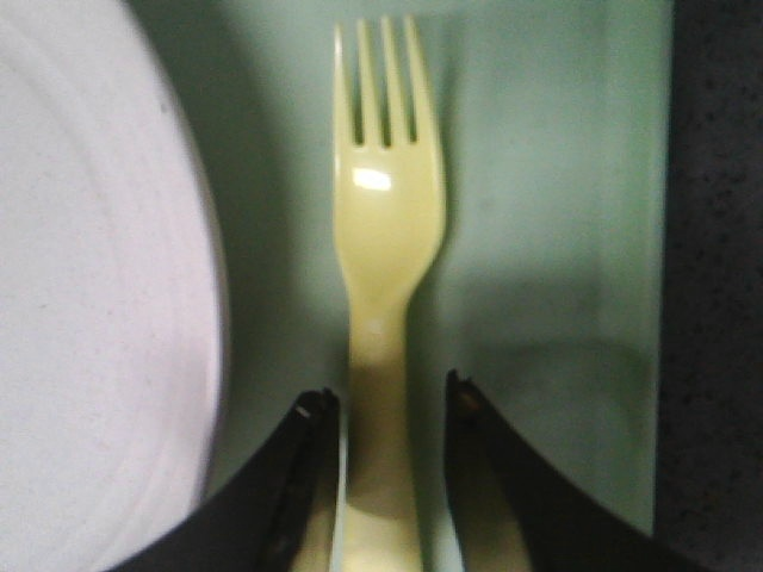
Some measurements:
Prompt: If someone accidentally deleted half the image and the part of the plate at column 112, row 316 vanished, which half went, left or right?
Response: left

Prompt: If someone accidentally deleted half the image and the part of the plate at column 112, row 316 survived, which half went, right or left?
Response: right

